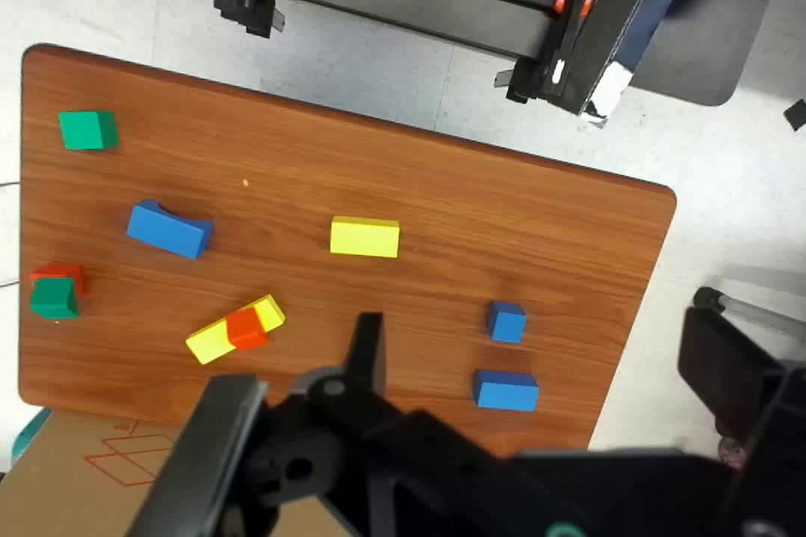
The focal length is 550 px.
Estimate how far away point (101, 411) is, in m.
0.56
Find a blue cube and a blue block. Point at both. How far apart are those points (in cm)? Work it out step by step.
Blue cube: pixel (507, 322), depth ≈ 51.6 cm
Blue block: pixel (507, 391), depth ≈ 53.9 cm
Offset in the image plane ≈ 7.1 cm
Depth offset = 53.9 - 51.6 = 2.3 cm
Straight-line distance = √(offset in the image plane² + depth offset²) = √(7.1² + 2.3²) = 7.5 cm
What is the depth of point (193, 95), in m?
0.47
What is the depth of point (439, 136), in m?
0.50
